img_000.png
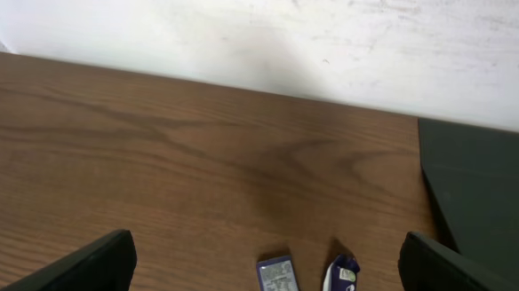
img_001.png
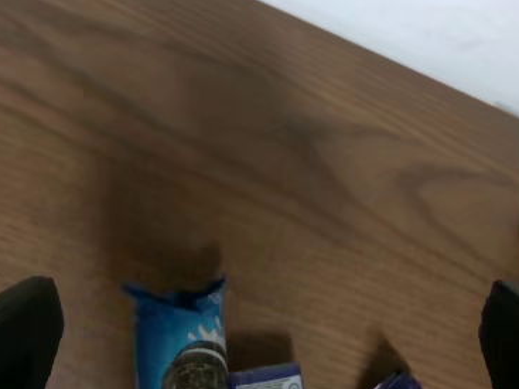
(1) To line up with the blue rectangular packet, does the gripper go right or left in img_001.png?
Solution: left
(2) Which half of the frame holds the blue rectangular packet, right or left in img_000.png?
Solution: right
